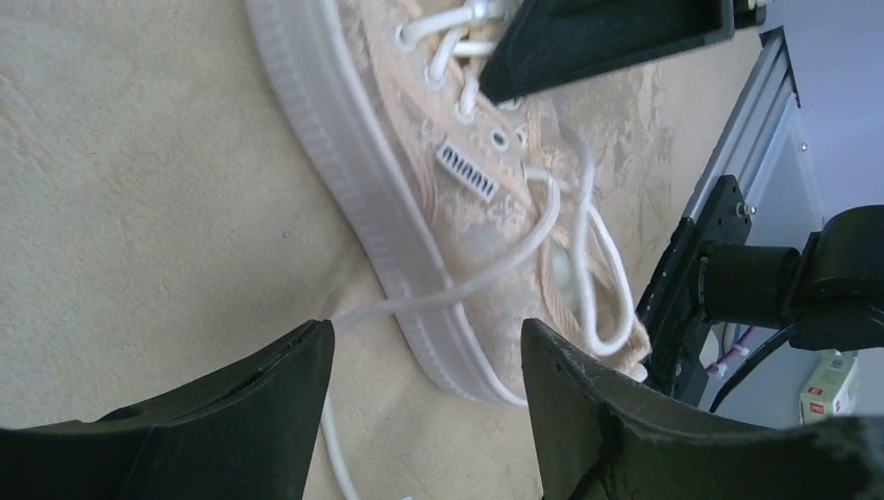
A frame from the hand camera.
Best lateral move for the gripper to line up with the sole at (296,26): left.
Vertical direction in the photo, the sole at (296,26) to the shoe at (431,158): down.
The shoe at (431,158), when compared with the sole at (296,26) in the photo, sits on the right.
